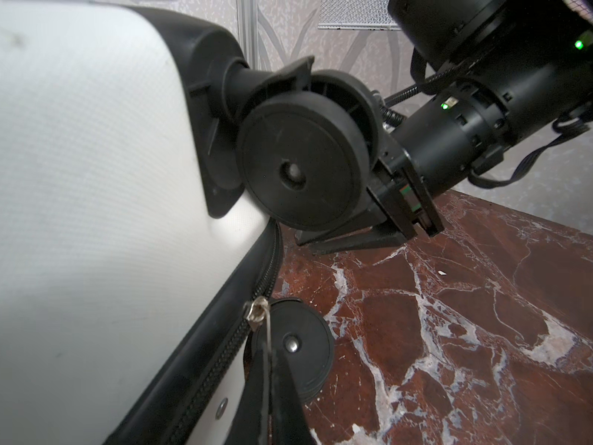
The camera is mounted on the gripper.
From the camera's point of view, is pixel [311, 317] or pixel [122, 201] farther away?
Pixel [311, 317].
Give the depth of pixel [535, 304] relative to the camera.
27 centimetres.
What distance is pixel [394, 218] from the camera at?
18 centimetres.
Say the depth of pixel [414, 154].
17 centimetres.
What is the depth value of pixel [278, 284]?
27 centimetres.
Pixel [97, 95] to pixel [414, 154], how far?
17 centimetres.
